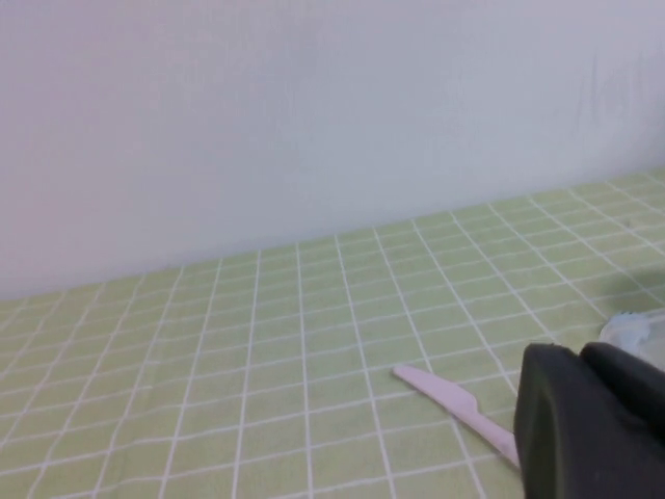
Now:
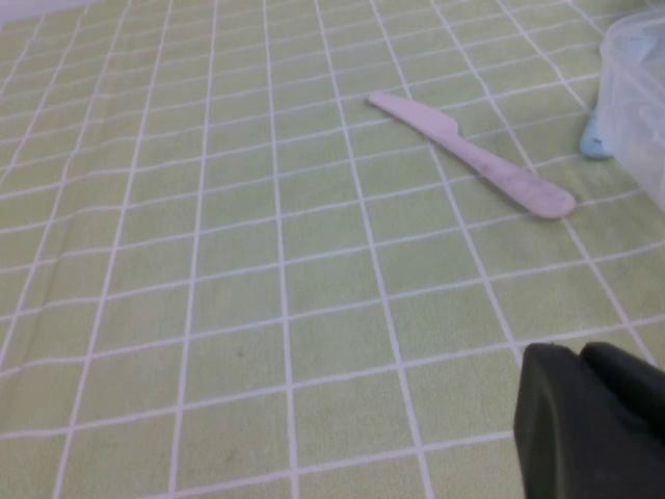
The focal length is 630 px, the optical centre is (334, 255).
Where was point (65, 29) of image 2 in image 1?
[123, 296]
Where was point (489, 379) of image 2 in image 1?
out of view
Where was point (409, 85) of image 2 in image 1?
[430, 358]
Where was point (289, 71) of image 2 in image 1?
[321, 341]
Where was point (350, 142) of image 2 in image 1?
[378, 415]
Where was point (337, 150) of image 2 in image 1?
[365, 422]
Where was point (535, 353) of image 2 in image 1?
on the gripper
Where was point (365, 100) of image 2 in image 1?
[390, 372]
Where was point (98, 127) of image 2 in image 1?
[146, 393]
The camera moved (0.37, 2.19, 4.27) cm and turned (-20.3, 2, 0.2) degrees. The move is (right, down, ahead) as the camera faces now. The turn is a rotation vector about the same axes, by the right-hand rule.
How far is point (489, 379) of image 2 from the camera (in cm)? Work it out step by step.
Match in image 1: out of view, so can't triangulate
Depth by eye ≈ 24.2 cm
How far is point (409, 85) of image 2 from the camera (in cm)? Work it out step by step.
Match in image 1: (430, 358)
Lens distortion: small
With the camera's turn undone = (430, 358) rotated by (20.3, -2, -0.2) degrees = (408, 132)
Disparity in y = 132 - 85 = 47 px
Pixels from centre = 132 - 255 = -123 px
Depth = (focal length · move down - pixels from centre · move ahead) / disparity = (630 · 2.19 - (-123) · 4.27) / 47 = (1379.7 - (-525.21)) / 47 = 1904.91 / 47 = 40.5 cm
